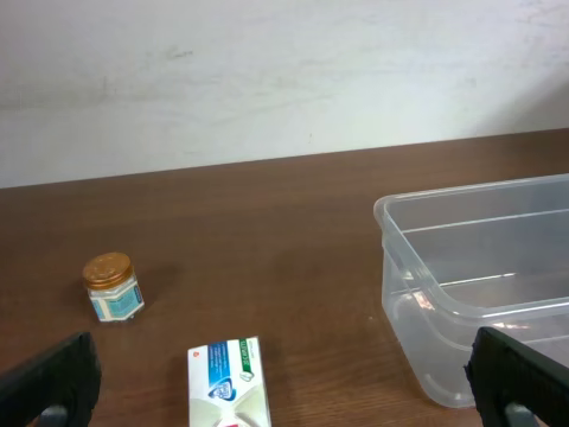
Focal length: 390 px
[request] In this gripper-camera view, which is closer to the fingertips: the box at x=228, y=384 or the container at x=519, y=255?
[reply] the box
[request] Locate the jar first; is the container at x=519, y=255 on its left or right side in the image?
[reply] right
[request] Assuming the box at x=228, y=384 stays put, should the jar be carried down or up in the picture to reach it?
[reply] down
